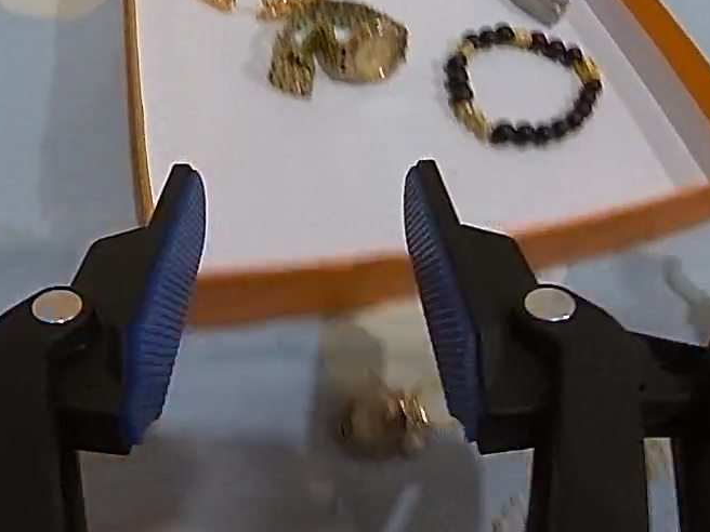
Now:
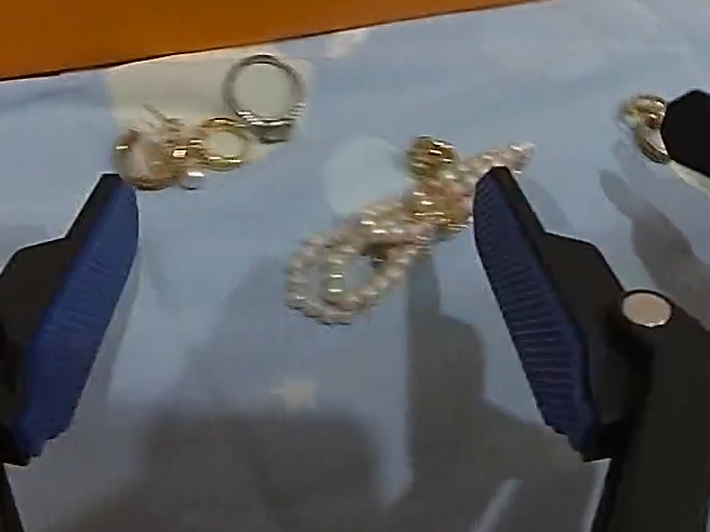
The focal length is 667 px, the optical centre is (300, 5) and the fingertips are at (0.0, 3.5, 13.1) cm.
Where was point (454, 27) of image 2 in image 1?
[638, 263]
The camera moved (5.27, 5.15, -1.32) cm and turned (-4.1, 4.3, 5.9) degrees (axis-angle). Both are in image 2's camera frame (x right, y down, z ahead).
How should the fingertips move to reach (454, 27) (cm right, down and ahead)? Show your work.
Match in image 1: (638, 263)
Lens distortion: too large to triangulate
Depth ≈ 21.0 cm
Right of the camera = (x - centre x) · depth / focal length = (454 - 300) · 21.0 / 667 = 4.8 cm
Down from the camera = (y - centre y) · depth / focal length = (27 - 5) · 21.0 / 667 = 0.7 cm
Offset = (right, down, depth) - fingertips = (4.8, 0.7, 21.0) - (0.0, 3.5, 13.1) = (4.8, -2.8, 7.9) cm
Is that point where the fingertips would close? no
